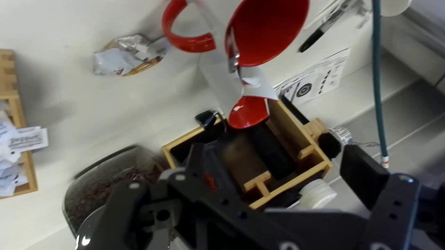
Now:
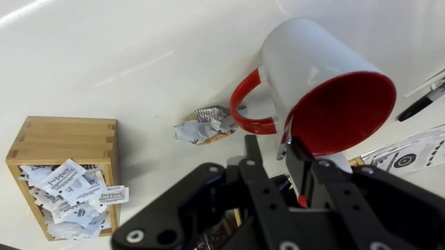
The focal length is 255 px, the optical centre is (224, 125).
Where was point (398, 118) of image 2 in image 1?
[299, 49]
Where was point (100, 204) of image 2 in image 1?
[12, 151]
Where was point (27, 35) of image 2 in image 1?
out of view
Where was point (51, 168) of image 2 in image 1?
out of view
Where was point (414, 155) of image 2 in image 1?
[310, 85]
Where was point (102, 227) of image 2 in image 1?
[16, 182]
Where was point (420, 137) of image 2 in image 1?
[314, 68]
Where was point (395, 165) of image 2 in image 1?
[297, 94]
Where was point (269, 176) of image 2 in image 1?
[195, 113]
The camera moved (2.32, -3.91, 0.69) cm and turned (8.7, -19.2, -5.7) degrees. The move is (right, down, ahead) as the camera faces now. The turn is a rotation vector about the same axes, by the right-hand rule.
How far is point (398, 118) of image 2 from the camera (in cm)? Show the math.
Match in image 1: (299, 49)
Lens distortion: small
With the camera's turn undone = (299, 49) rotated by (-8.7, 19.2, 5.7) degrees = (409, 94)
Shift in y = 94 - 118 = -24 px
Pixels from centre = 94 - 125 = -31 px
Depth = (focal length * move down - pixels from centre * move ahead) / shift = (255 * (-3.91) - (-31) * 0.69) / (-24) = (-997.05 - (-21.39)) / (-24) = -975.66 / (-24) = 40.7 cm
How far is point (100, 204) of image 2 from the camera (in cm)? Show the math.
Match in image 1: (12, 151)
Lens distortion: small
With the camera's turn undone = (12, 151) rotated by (-8.7, 19.2, 5.7) degrees = (123, 169)
Shift in y = 169 - 204 = -35 px
Pixels from centre = 169 - 125 = 44 px
Depth = (focal length * move down - pixels from centre * move ahead) / shift = (255 * (-3.91) - 44 * 0.69) / (-35) = (-997.05 - 30.36) / (-35) = -1027.41 / (-35) = 29.4 cm
